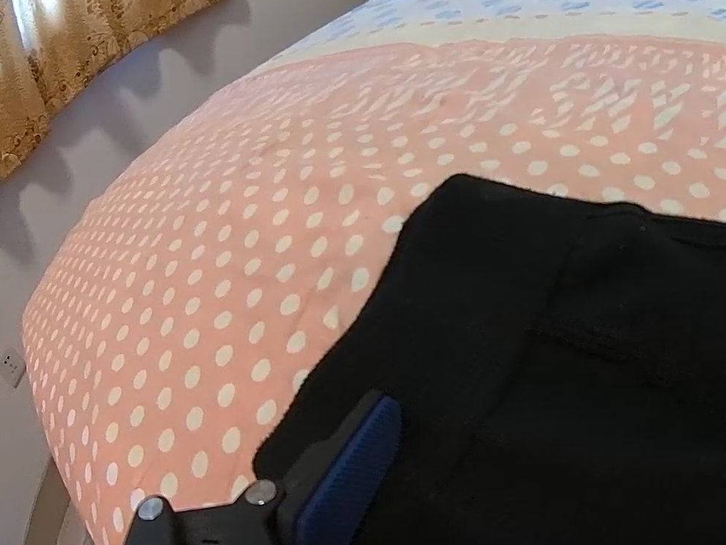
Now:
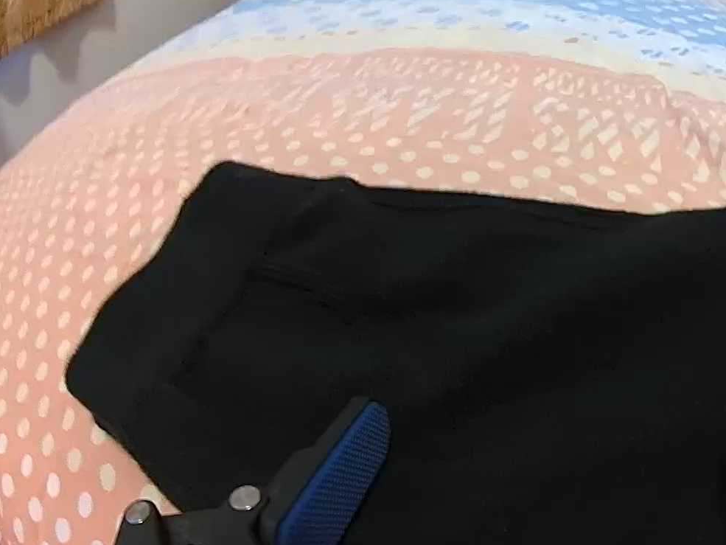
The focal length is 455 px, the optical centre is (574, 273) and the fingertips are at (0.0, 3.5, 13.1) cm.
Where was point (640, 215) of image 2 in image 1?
out of view
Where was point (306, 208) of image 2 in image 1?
[597, 247]
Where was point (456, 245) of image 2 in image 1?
out of view
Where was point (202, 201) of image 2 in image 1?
[436, 226]
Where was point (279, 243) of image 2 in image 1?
[565, 292]
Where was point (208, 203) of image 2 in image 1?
[448, 229]
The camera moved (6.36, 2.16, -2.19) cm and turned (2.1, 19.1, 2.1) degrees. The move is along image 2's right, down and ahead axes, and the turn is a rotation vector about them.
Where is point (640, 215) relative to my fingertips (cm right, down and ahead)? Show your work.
Match in image 1: out of view, so can't triangulate
Depth ≈ 19.0 cm
Right of the camera = (x − centre x) × depth ÷ focal length = (640 − 574) × 19.0 ÷ 455 = 2.8 cm
Down from the camera = (y − centre y) × depth ÷ focal length = (215 − 273) × 19.0 ÷ 455 = -2.4 cm
From the fingertips = (right, down, depth) − fingertips = (2.8, -2.4, 19.0) − (0.0, 3.5, 13.1) = (2.8, -5.9, 5.9) cm
Between the fingers? no
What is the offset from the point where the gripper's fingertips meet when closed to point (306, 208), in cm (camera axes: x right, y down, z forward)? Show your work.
Match in image 1: (597, 247)
Lens distortion: too large to triangulate
Depth ≈ 14.8 cm
Right of the camera ≈ -10.1 cm
Down from the camera ≈ -2.5 cm
From the fingertips = (right, down, depth) − fingertips = (-10.1, -2.5, 14.8) − (0.0, 3.5, 13.1) = (-10.1, -6.0, 1.7) cm
Between the fingers? no
